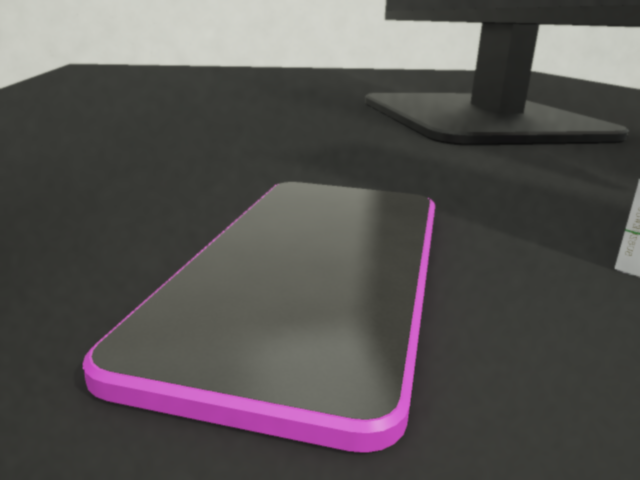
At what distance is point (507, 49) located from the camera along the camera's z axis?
0.449m

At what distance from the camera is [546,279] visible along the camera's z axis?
0.186 meters

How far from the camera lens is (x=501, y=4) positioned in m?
0.437

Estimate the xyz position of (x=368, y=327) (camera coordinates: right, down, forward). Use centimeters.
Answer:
(1.3, 2.3, 13.8)

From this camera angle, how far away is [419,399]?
4.89 inches

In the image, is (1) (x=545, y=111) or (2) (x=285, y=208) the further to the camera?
(1) (x=545, y=111)

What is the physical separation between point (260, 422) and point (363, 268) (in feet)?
0.237

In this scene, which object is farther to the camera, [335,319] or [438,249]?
[438,249]

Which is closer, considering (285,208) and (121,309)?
(121,309)

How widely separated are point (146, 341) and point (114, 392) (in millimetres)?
15

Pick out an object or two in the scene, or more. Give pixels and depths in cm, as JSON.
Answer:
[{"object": "monitor", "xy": [503, 74], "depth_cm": 45.7}]

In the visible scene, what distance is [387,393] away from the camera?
0.113 m

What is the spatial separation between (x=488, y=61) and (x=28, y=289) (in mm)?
438

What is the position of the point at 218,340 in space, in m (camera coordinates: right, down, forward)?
(-0.025, 0.025, 0.130)

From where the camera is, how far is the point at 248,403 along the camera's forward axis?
0.110 m

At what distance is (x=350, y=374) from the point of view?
0.119m

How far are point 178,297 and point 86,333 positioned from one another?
1.05 inches

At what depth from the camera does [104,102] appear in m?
0.517
